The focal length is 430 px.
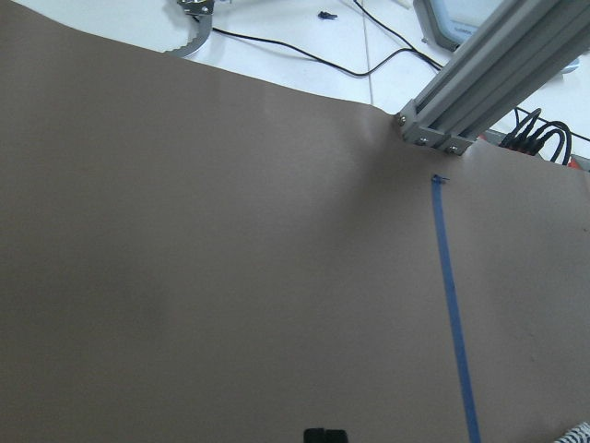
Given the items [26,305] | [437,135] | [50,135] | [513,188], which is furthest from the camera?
[513,188]

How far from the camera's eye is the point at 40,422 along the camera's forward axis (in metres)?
0.22

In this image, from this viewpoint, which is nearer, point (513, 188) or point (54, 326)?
point (54, 326)

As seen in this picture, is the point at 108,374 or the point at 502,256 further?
the point at 502,256

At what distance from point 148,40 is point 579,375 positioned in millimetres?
525

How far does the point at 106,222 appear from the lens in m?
0.27

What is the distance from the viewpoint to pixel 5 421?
211mm

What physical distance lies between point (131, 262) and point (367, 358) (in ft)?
0.55

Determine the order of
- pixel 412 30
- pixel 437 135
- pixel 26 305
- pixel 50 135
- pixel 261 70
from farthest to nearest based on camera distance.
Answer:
pixel 412 30
pixel 261 70
pixel 437 135
pixel 50 135
pixel 26 305

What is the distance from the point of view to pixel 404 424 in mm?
284

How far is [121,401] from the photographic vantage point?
0.23 meters

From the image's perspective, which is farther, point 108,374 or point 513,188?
point 513,188

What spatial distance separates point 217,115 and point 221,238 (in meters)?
0.10

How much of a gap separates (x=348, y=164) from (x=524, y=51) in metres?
0.15

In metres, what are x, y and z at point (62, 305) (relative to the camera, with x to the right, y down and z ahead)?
(-0.131, 0.046, 0.241)

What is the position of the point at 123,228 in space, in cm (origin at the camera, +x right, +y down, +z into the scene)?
(-10.8, 0.3, 27.0)

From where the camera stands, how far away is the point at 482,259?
370 mm

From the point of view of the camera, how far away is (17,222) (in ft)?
0.82

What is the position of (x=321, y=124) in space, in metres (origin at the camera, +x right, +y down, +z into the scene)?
(0.022, -0.085, 0.364)

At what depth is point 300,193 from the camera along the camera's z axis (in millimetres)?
329

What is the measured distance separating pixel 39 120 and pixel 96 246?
9.5 cm

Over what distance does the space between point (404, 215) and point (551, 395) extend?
18.4 cm

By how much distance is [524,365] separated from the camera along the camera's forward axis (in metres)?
0.34
